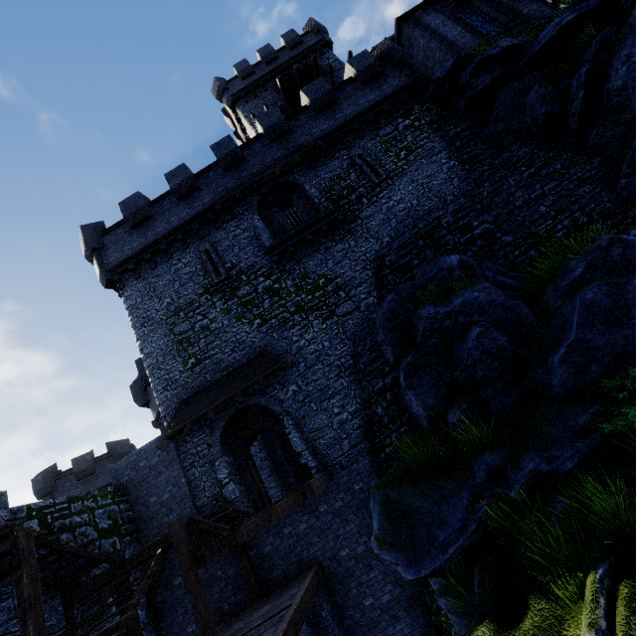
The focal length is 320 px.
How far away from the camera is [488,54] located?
582 inches

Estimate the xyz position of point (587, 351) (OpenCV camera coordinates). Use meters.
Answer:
(5.86, 0.72, 6.90)

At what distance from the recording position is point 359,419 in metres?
12.3

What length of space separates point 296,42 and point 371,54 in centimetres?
1542

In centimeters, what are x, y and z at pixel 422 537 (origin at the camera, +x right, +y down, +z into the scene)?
(216, 451, 654)

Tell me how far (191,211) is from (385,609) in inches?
743

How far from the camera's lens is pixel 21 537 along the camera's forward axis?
7.50m

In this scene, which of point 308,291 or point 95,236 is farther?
point 95,236

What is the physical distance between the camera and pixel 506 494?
20.2ft

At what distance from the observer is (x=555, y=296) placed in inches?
346

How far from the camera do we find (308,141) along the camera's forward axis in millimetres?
17062

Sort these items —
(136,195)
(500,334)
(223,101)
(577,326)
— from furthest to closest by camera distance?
(223,101) → (136,195) → (500,334) → (577,326)

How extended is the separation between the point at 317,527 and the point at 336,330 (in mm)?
7358

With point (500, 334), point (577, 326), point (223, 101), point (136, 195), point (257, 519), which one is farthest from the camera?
point (223, 101)

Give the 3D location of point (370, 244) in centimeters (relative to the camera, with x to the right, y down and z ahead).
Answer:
(242, -338, 1473)

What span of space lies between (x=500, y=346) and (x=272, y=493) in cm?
1294

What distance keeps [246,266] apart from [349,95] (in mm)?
11212

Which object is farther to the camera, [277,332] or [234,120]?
[234,120]

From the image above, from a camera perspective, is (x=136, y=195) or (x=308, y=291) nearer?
(x=308, y=291)

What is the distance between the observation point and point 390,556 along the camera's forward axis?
22.9 feet

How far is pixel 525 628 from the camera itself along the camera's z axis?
458cm

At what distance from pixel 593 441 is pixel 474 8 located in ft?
78.6

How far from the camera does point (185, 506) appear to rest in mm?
12477
